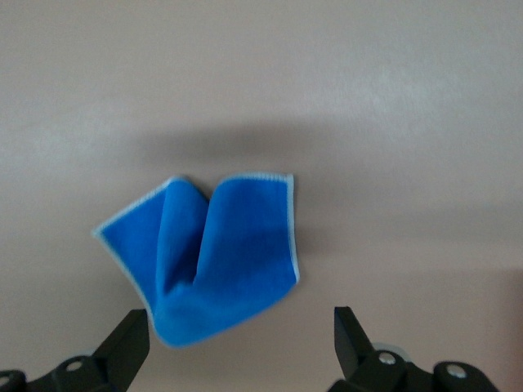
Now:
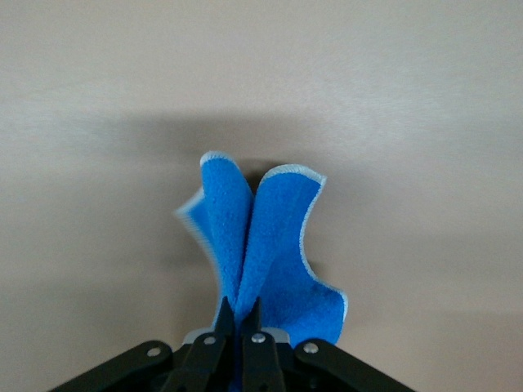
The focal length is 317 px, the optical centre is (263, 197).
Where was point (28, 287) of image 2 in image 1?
[55, 279]
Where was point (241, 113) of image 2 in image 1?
[204, 119]
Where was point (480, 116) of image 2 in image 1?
[406, 98]
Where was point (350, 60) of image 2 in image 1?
[288, 64]
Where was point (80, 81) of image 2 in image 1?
[77, 107]
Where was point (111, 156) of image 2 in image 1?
[107, 165]
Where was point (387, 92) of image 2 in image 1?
[323, 87]
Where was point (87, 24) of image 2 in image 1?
[77, 61]
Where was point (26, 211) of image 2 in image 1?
[47, 216]
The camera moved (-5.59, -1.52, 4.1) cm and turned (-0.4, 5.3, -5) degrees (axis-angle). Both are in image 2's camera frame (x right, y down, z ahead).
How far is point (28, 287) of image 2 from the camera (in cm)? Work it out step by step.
Match in image 1: (55, 279)
Lens distortion: small
Corrected for the turn = (55, 279) rotated by (0.4, -5.3, 5) degrees = (4, 261)
Disparity in y = 261 - 287 = -26 px
Pixels from centre = 261 - 197 = 64 px
Depth = (focal length * move down - pixels from centre * move ahead) / disparity = (317 * (-1.52) - 64 * 4.1) / (-26) = (-481.84 - 262.4) / (-26) = -744.24 / (-26) = 28.6 cm
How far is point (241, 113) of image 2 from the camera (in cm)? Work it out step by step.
Match in image 1: (204, 119)
Lens distortion: small
Corrected for the turn = (204, 119) rotated by (0.4, -5.3, 5) degrees = (180, 109)
Disparity in x = 180 - 241 = -61 px
Pixels from centre = 180 - 263 = -83 px
Depth = (focal length * move right - pixels from centre * move ahead) / disparity = (317 * (-5.59) - (-83) * 4.1) / (-61) = (-1772.03 - (-340.3)) / (-61) = -1431.73 / (-61) = 23.5 cm
